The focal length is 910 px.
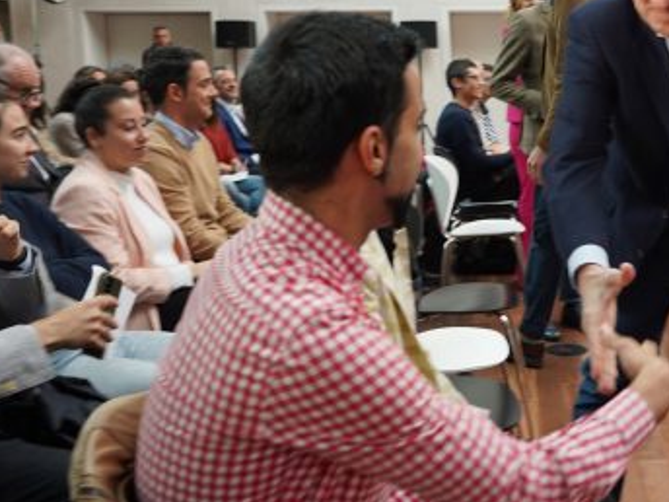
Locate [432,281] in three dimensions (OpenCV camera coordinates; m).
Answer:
(0.55, 0.17, 5.05)

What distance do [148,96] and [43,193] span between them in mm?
701

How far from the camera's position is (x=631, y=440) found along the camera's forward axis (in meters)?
1.00

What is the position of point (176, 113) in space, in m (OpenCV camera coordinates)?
(-0.57, -0.50, 3.37)

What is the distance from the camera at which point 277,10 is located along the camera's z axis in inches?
396

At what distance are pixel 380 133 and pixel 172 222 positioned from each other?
6.71ft

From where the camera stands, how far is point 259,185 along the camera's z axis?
16.3ft

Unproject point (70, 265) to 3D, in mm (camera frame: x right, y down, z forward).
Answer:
(-674, 36, 2418)

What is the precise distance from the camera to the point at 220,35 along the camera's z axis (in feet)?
32.7

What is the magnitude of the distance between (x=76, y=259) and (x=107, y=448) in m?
1.49

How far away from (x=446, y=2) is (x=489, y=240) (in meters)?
5.23

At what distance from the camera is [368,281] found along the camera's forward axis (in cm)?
123

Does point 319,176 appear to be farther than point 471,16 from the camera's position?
No

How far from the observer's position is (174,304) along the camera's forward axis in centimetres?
273

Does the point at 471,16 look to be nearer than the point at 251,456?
No

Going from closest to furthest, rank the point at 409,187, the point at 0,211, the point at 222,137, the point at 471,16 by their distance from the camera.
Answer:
1. the point at 409,187
2. the point at 0,211
3. the point at 222,137
4. the point at 471,16

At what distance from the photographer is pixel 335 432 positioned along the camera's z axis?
886mm

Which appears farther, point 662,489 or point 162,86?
point 162,86

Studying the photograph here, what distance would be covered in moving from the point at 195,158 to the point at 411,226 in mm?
867

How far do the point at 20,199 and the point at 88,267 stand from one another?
25cm

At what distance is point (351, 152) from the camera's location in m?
0.97

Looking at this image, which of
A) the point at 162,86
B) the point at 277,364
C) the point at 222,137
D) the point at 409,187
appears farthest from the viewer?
the point at 222,137

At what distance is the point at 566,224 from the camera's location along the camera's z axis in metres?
1.66
